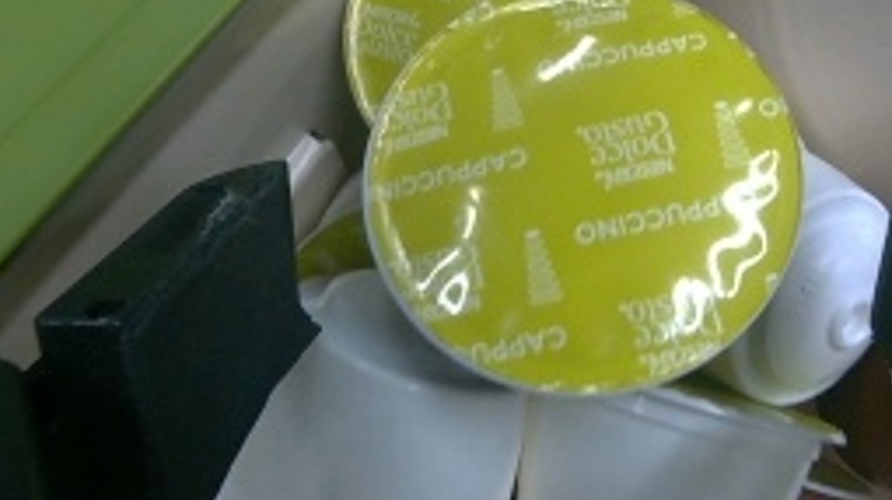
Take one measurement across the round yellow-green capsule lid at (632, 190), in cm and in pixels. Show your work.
Physical span ≈ 5.3 cm
Opposite edges: (365, 190), (799, 190)
Span in pixels = 799 - 365 = 434 px
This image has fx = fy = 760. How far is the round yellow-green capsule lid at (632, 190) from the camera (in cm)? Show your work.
Depth = focal length · physical span / span in pixels = 760 · 5.3 / 434 = 9.3 cm
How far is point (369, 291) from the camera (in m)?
0.10
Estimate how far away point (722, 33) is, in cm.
9.7
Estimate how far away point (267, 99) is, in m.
0.12
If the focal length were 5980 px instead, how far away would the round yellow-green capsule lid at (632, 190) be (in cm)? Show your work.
Depth = focal length · physical span / span in pixels = 5980 · 5.3 / 434 = 73.0 cm
